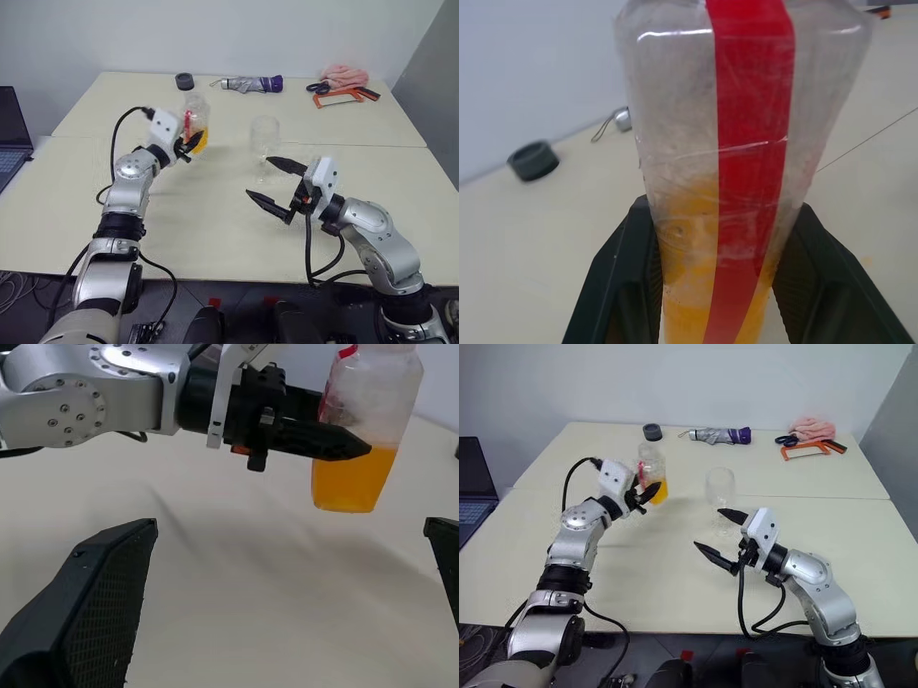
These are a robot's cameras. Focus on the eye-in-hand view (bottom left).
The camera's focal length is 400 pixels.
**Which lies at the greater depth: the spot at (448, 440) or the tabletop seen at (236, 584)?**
spot at (448, 440)

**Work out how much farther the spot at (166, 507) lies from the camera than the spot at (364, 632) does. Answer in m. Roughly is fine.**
0.12

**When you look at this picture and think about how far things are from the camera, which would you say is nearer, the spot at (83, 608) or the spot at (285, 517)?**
spot at (83, 608)

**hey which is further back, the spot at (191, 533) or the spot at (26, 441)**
spot at (191, 533)

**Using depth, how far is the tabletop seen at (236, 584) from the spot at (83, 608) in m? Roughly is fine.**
0.26

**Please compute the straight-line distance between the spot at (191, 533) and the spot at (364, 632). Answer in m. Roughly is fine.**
0.17

